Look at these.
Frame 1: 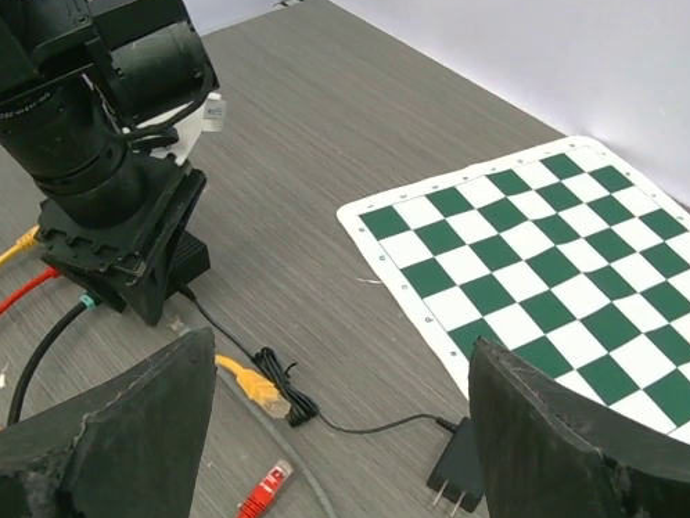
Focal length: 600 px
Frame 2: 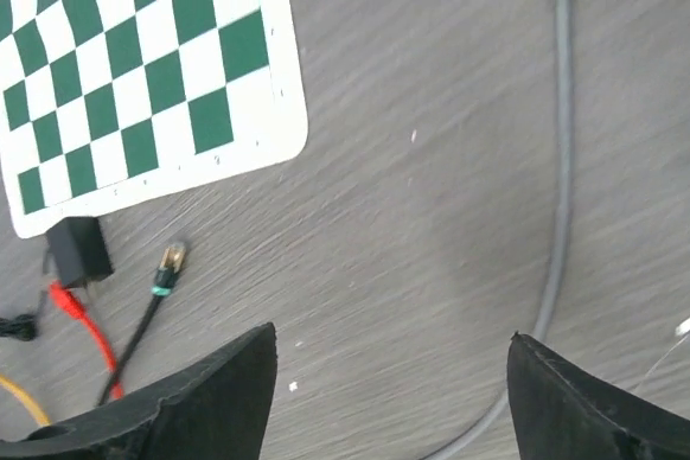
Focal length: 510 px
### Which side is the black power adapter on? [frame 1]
right

